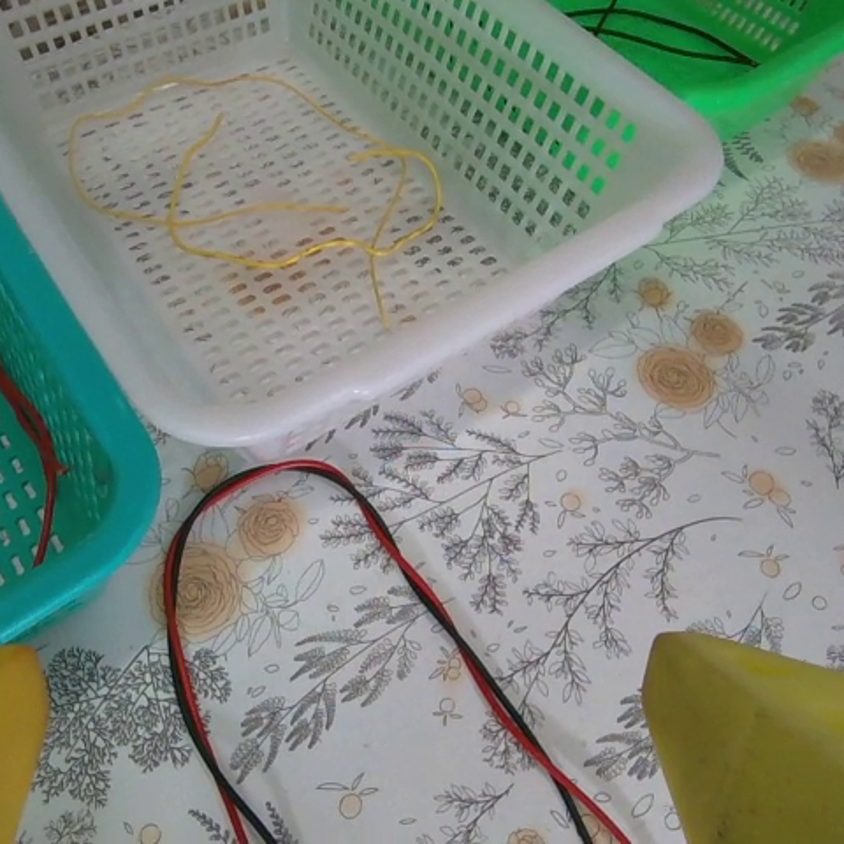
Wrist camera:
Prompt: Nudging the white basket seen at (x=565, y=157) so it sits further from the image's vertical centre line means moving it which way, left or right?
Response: right

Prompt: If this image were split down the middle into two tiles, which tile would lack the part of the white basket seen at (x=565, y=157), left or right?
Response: left

